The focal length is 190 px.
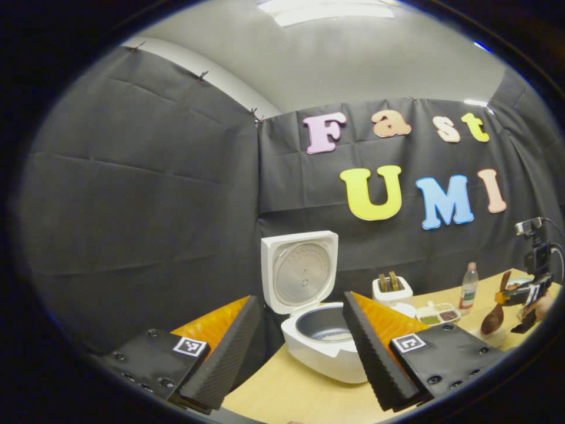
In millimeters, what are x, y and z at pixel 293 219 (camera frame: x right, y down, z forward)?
(67, 53, 1095)

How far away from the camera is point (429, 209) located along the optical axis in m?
0.777

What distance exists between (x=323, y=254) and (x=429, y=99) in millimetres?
1469

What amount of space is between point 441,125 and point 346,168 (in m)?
0.787

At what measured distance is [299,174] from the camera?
1143 millimetres

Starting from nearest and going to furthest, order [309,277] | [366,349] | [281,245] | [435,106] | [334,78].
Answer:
[366,349]
[281,245]
[309,277]
[435,106]
[334,78]

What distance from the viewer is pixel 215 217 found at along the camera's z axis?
3.025ft

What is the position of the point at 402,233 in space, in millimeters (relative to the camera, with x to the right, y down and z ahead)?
(622, 127, 831)

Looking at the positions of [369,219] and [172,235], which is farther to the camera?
[369,219]

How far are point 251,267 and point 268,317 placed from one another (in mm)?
414

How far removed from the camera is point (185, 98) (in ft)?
2.439

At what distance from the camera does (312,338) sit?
1.174 ft

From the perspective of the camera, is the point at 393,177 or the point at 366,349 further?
the point at 393,177

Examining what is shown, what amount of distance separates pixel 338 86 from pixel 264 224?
2.558 metres

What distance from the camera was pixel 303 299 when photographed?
1.764 feet

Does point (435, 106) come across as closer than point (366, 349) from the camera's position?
No

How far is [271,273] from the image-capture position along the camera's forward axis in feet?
1.506

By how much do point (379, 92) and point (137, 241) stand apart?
3.281 metres

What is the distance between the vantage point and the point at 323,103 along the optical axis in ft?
8.463

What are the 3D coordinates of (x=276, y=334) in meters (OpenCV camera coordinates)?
(-0.061, 0.937, 1.022)

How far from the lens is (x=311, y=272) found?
1.783ft

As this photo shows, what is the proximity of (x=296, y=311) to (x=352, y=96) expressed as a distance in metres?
3.156

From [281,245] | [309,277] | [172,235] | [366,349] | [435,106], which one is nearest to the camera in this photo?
[366,349]
